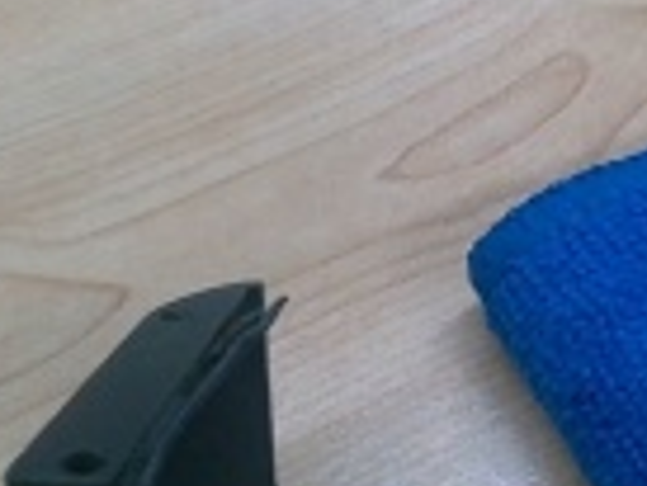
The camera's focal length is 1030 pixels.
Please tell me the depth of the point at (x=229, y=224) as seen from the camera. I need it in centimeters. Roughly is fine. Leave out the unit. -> 14
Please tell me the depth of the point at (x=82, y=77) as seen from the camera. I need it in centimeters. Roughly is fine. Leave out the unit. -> 16
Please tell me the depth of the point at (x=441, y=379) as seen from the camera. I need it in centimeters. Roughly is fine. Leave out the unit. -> 13
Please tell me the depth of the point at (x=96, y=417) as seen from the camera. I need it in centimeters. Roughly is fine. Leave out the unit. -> 8
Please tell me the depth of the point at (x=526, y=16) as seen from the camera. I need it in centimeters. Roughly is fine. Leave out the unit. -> 16
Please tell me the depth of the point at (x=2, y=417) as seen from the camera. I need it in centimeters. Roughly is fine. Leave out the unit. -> 13
